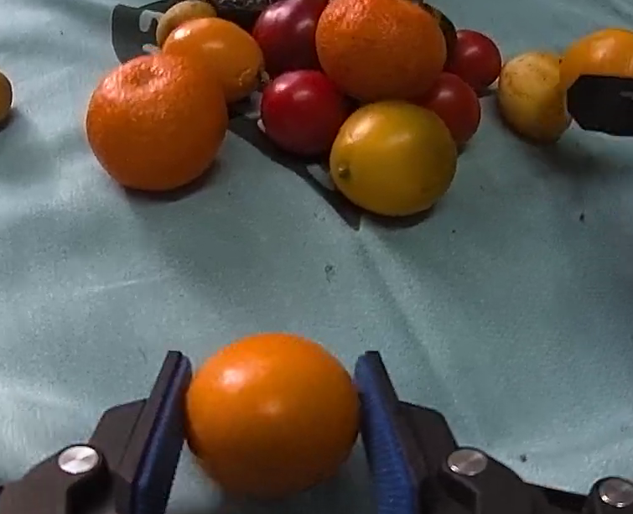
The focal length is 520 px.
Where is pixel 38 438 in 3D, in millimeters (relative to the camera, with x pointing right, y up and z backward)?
(-70, -48, -112)

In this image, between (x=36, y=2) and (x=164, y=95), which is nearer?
(x=164, y=95)

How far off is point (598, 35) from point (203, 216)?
0.495 ft

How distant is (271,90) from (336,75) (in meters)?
0.023

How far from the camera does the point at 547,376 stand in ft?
0.483

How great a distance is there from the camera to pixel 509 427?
13.7 centimetres

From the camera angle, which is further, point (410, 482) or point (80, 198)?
point (80, 198)

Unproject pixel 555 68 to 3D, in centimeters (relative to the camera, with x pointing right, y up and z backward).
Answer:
(10.2, 7.7, -19.0)

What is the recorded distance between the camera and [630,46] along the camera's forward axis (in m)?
0.143

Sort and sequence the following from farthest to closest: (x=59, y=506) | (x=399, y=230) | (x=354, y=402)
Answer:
(x=399, y=230), (x=354, y=402), (x=59, y=506)

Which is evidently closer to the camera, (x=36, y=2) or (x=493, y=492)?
(x=493, y=492)

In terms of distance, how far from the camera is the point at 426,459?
0.084m

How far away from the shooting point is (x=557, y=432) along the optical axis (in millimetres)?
136

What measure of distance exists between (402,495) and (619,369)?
0.115m

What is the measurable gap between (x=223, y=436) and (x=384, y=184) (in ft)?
0.293

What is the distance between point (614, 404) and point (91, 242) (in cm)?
17.6

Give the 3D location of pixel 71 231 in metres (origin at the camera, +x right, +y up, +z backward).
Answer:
(-0.078, 0.008, -0.152)

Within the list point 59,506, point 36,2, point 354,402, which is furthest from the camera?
point 36,2

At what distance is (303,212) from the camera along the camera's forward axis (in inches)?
6.63

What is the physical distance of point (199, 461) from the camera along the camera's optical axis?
104mm

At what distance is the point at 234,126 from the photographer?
0.611 feet

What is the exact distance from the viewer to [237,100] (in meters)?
0.182

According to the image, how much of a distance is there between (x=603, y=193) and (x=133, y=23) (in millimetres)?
225
